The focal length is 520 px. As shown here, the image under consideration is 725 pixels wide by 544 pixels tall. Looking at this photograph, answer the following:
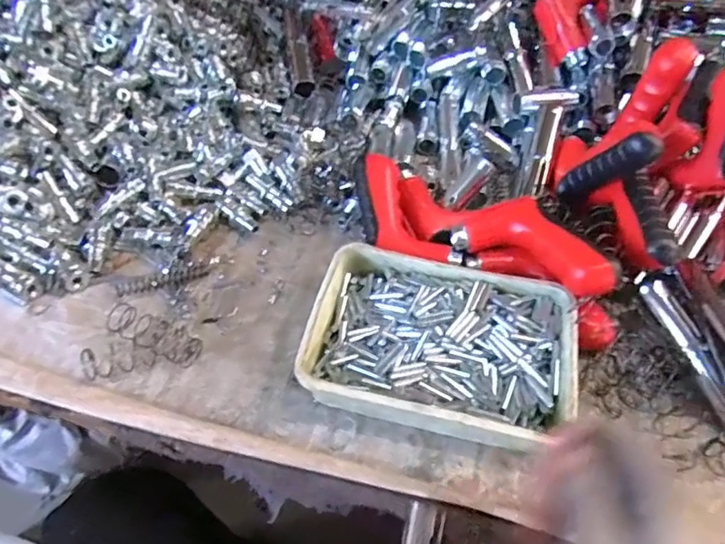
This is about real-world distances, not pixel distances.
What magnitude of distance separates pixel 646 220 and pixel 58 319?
50.0cm

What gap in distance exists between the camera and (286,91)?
1.975 feet

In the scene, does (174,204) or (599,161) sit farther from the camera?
(174,204)

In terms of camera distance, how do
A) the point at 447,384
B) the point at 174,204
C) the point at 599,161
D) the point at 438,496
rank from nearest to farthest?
the point at 438,496 < the point at 447,384 < the point at 599,161 < the point at 174,204

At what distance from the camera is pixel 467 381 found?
387 mm

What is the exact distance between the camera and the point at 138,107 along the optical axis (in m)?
0.551

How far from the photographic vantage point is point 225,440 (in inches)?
14.65

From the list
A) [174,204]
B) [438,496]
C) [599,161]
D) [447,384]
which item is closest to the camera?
[438,496]

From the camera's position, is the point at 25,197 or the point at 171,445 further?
the point at 25,197

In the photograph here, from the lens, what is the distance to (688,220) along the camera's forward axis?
1.572 feet

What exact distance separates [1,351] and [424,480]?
32.8 centimetres

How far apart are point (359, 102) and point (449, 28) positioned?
13.9 centimetres

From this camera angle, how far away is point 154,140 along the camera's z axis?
0.523 meters

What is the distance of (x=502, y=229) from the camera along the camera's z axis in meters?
0.434

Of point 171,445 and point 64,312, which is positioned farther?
point 64,312

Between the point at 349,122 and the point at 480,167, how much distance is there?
0.506 ft

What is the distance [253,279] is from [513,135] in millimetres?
325

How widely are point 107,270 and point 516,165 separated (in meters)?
0.413

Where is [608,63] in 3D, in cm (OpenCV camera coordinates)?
(27.1, -22.9, 55.4)

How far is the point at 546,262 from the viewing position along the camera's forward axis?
0.412 metres

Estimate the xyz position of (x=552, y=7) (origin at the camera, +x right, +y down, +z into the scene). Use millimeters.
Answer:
(209, -291, 558)

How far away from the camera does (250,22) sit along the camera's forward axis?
25.87 inches

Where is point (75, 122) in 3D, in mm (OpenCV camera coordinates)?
(-270, -141, 510)
